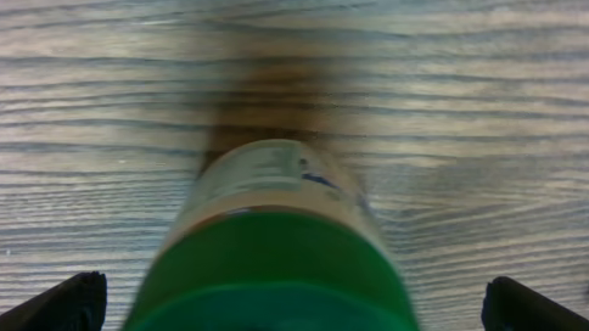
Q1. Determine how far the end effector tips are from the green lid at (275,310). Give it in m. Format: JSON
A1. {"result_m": 0.032}

